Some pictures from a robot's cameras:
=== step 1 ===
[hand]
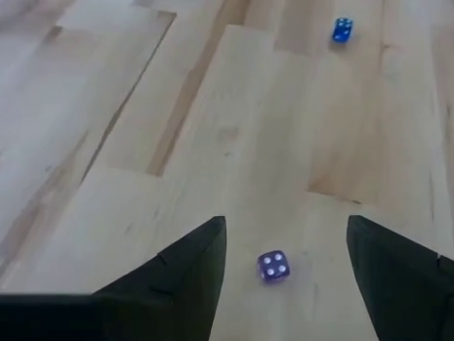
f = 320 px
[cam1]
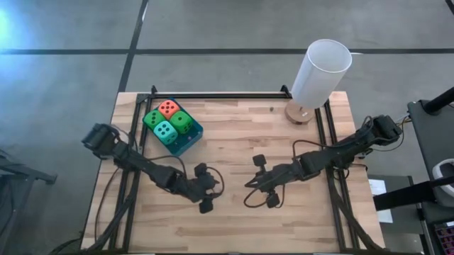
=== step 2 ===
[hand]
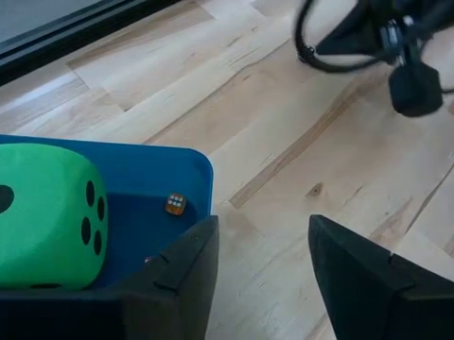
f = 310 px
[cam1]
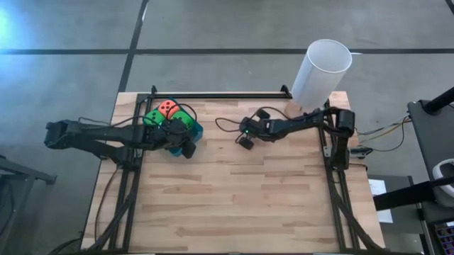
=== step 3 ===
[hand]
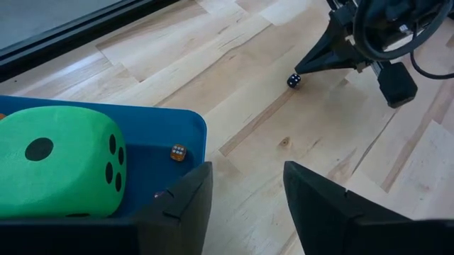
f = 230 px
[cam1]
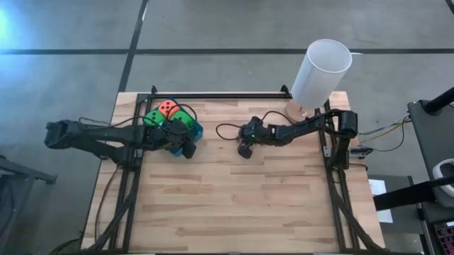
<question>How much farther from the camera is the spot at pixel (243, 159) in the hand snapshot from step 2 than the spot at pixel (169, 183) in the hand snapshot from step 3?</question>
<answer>4.7 centimeters</answer>
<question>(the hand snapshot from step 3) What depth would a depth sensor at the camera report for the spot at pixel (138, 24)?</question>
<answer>33.3 centimeters</answer>
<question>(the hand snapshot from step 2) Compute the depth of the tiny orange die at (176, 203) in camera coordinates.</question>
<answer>24.8 centimeters</answer>
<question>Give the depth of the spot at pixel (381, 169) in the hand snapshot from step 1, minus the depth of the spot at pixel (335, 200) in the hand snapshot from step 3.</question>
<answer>12.8 centimeters</answer>
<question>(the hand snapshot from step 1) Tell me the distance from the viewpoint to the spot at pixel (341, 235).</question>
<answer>17.5 centimeters</answer>
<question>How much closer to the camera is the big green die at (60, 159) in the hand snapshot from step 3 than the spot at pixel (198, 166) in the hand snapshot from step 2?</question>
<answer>5.9 centimeters</answer>
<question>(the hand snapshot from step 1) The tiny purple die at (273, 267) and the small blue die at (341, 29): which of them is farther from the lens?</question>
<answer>the small blue die</answer>
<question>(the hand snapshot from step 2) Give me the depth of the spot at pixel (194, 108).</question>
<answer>30.8 centimeters</answer>
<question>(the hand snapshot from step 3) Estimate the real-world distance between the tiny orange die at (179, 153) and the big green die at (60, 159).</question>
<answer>10.7 centimeters</answer>
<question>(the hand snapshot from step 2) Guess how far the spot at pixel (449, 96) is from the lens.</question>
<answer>35.3 centimeters</answer>
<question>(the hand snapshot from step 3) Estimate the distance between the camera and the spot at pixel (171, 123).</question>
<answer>21.8 centimeters</answer>
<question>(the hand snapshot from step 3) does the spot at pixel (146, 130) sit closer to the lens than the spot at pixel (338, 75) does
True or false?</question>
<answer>true</answer>
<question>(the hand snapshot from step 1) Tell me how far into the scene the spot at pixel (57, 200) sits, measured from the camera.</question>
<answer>18.9 centimeters</answer>
